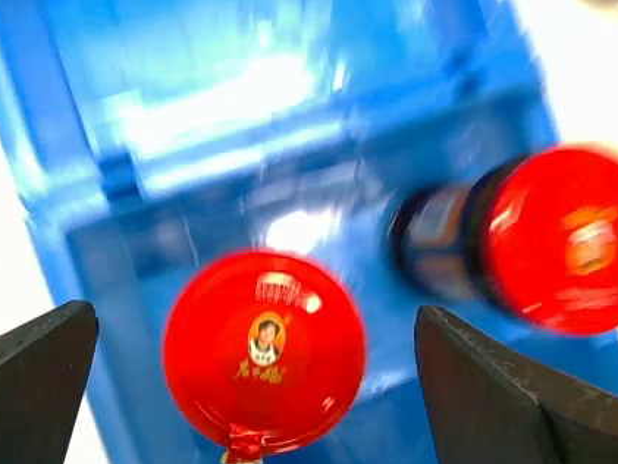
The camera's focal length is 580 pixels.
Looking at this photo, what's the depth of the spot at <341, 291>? 19.1 centimeters
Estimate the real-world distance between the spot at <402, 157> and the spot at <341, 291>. 16.2 centimeters
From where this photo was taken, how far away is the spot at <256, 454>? 18.0 centimeters
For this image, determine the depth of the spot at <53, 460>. 12.0 centimeters
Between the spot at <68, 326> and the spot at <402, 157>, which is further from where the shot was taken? the spot at <402, 157>
